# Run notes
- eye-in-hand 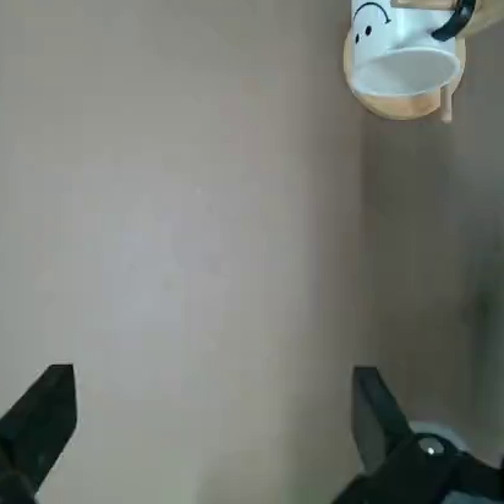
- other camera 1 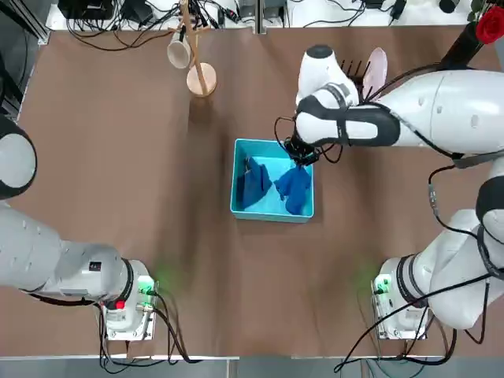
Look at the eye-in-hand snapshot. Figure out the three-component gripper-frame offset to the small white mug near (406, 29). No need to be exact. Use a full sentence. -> Seen from the gripper's frame, the fingertips reach the small white mug near (406, 29) by moving 14 cm to the right, 18 cm up and 26 cm forward.
